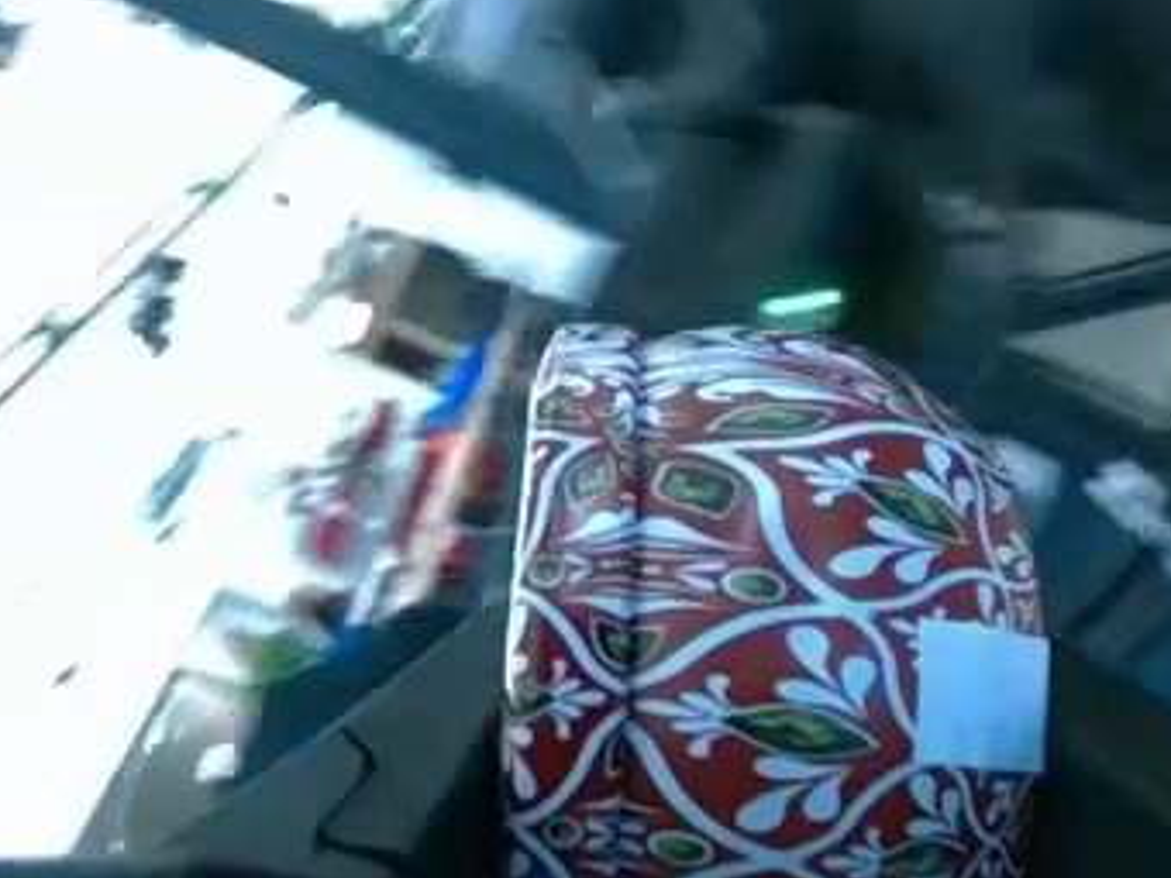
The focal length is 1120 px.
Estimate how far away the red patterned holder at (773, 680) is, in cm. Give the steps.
Real size: about 3.8 cm
Opposite edges: (509, 696), (1046, 707)
Size in the image = sqrt((1046 - 509)^2 + (707 - 696)^2) = 537 px
Depth = focal length * real size / size in the image = 1120 * 3.8 / 537 = 7.9 cm
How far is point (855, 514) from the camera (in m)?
0.08
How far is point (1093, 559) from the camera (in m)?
0.71
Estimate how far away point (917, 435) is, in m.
0.09
